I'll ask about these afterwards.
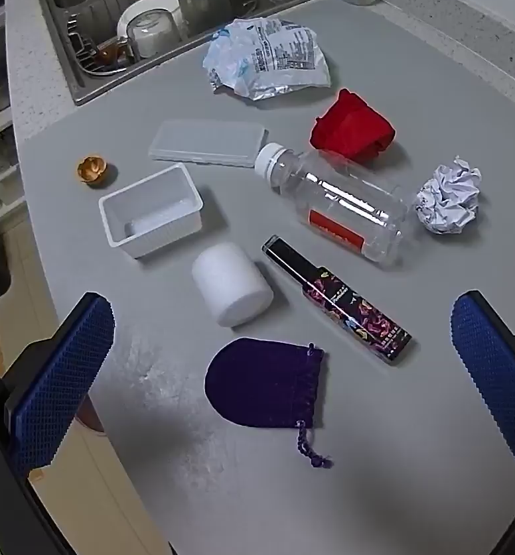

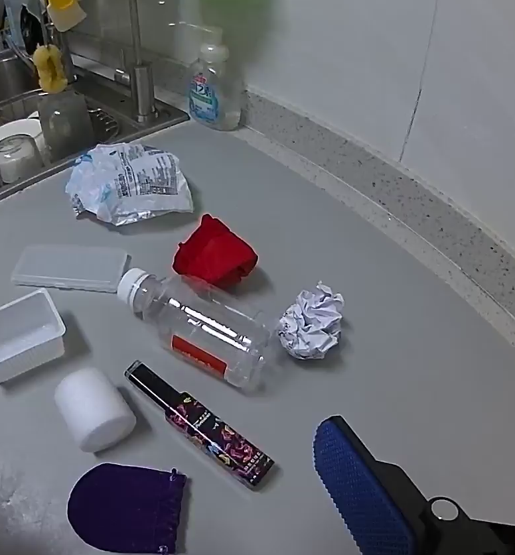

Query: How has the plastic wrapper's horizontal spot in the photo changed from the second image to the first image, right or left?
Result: right
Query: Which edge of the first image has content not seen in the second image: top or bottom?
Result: bottom
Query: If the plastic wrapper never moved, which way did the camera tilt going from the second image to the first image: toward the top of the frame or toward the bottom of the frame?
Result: toward the bottom of the frame
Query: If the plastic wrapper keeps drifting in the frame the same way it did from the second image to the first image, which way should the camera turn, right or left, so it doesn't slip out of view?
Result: right
